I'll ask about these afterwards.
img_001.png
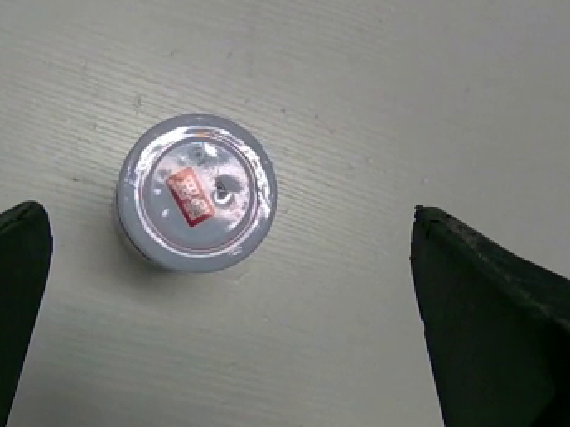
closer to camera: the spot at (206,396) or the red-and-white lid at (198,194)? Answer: The red-and-white lid at (198,194) is nearer the lens.
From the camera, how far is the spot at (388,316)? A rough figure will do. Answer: I'd say 0.37 m.
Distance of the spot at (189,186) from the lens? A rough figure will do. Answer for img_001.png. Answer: I'd estimate 0.24 m.
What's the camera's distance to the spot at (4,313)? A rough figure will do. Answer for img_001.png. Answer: The depth is 0.12 m.
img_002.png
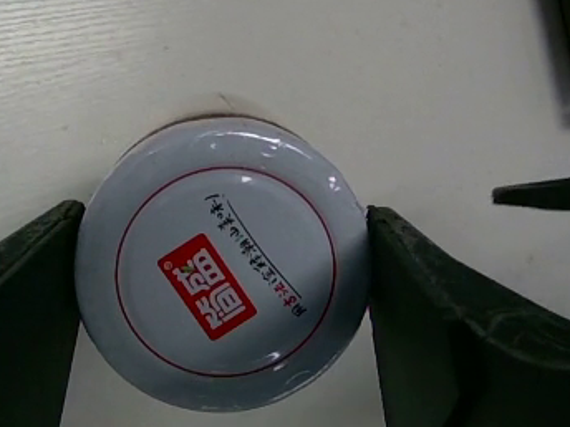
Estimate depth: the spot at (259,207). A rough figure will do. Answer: The camera is 0.13 m from the spot at (259,207).
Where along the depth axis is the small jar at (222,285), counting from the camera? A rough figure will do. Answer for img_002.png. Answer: Its depth is about 0.13 m.
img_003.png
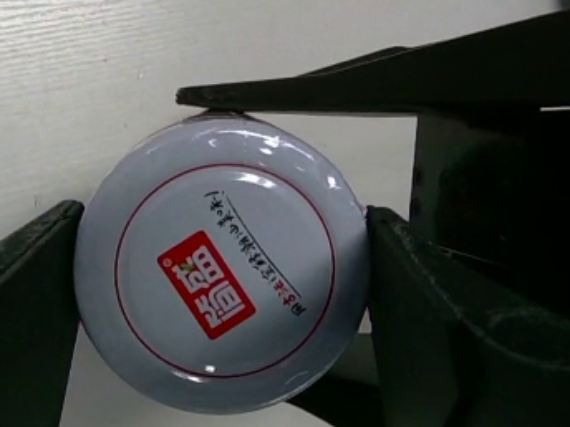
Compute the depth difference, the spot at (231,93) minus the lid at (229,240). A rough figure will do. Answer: Depth difference is 0.04 m.
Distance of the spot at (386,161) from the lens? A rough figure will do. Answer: Roughly 0.40 m.
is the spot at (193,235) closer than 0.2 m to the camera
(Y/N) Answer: Y
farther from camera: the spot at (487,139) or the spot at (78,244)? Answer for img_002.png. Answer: The spot at (487,139) is more distant.
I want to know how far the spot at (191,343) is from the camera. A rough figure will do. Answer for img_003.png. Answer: It's roughly 0.13 m from the lens.
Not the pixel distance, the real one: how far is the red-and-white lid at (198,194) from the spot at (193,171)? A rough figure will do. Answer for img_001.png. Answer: The distance is about 0.01 m.
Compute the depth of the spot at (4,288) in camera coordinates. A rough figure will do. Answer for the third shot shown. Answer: It's about 0.09 m away.
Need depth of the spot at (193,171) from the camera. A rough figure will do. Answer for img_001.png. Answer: About 0.25 m from the camera.
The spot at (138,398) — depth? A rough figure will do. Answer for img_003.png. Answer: Close to 0.35 m.
